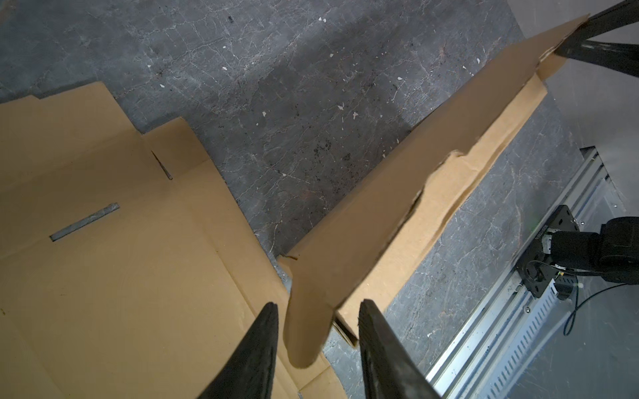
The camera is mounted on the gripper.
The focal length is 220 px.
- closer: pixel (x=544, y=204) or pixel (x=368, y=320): pixel (x=368, y=320)
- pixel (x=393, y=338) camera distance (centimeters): 7
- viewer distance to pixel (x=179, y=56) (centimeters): 26
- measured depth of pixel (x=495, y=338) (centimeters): 37
